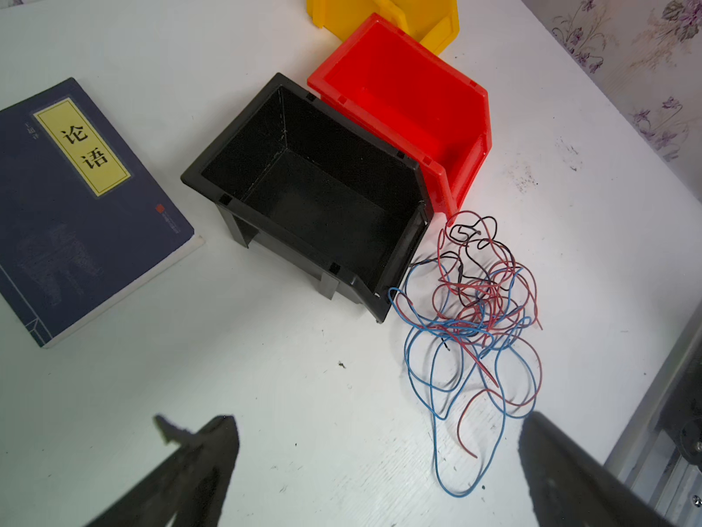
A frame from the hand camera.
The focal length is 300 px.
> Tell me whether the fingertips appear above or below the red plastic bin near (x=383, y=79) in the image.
Below.
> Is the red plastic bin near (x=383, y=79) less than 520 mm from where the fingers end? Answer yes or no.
Yes.
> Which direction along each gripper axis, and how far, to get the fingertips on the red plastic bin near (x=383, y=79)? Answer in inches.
0.2 in to the right; 4.2 in up; 12.9 in forward.
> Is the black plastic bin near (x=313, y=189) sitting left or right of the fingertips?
Left.
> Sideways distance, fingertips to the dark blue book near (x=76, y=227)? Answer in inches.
9.7 in to the left.
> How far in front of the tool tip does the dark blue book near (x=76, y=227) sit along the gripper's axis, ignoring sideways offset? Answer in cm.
16.2 cm.
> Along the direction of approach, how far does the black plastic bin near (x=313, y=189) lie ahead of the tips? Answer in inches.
9.5 in.
